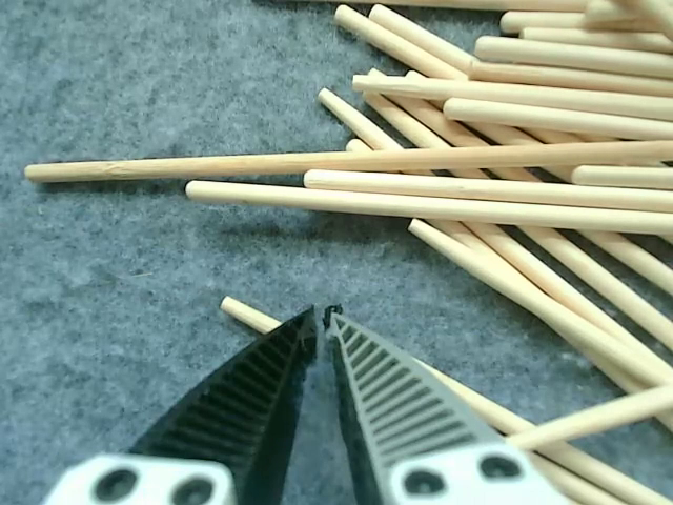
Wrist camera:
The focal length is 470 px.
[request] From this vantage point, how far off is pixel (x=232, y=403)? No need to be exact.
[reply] 4 in.
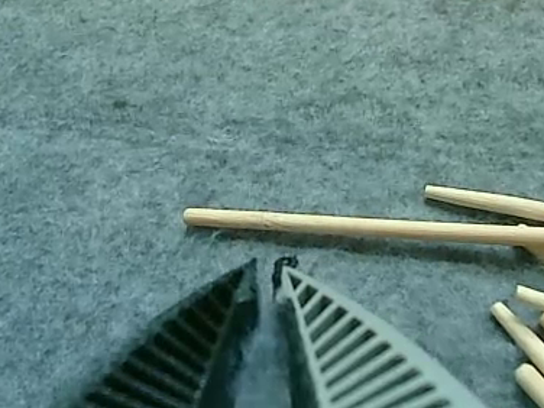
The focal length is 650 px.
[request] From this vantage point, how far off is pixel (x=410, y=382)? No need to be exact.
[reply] 4 in.
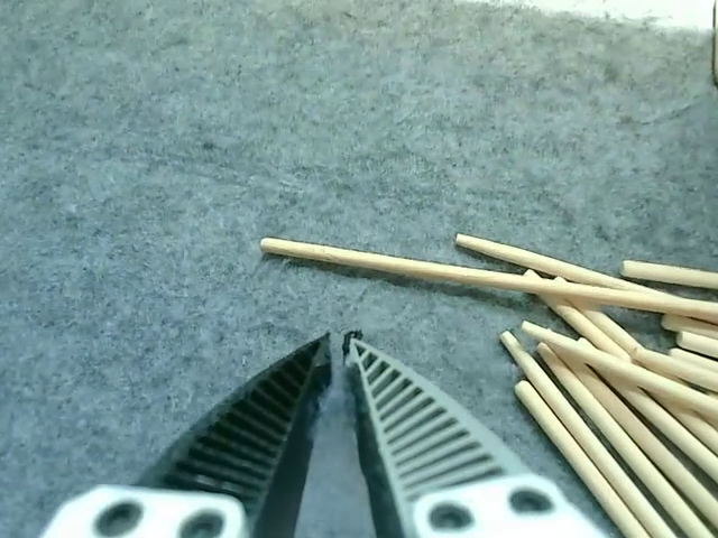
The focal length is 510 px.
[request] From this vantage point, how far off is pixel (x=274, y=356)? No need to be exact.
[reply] 7 in.
